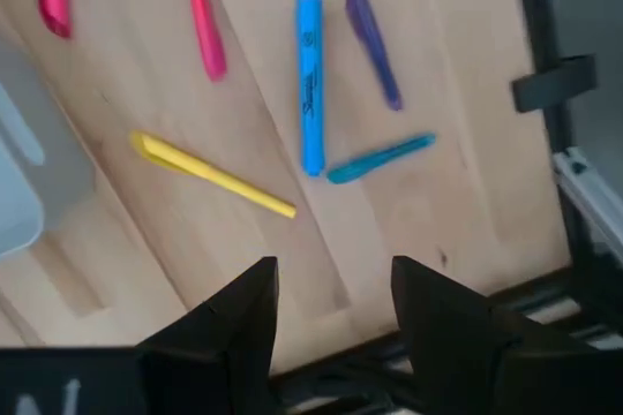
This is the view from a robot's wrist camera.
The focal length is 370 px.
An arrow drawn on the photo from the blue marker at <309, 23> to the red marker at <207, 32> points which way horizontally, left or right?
Left.

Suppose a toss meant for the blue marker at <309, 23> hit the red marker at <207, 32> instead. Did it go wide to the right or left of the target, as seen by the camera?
Left.

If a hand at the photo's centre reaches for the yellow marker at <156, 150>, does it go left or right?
Left.

